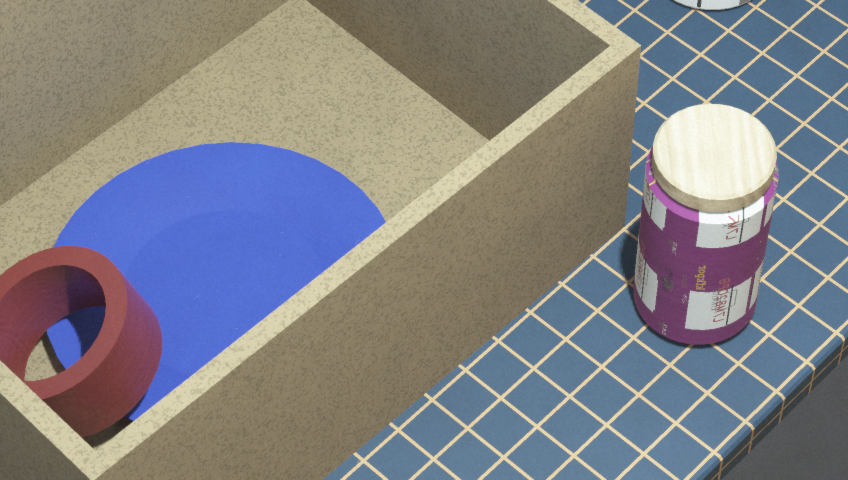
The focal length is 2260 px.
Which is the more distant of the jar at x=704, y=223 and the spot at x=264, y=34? The spot at x=264, y=34.
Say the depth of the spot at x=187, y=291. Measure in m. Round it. It's 1.4 meters away.
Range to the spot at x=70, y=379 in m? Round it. Roughly 1.3 meters from the viewpoint.
